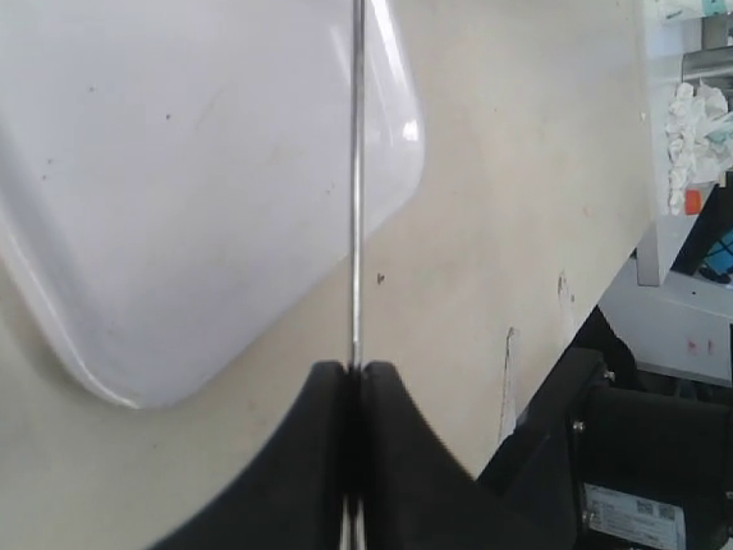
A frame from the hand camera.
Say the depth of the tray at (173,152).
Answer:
188 millimeters
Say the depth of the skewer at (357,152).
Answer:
265 millimeters
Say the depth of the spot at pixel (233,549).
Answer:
62 millimeters
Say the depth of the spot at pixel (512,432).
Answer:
410 millimeters
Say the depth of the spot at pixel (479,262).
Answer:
371 millimeters
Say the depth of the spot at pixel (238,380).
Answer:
215 millimeters
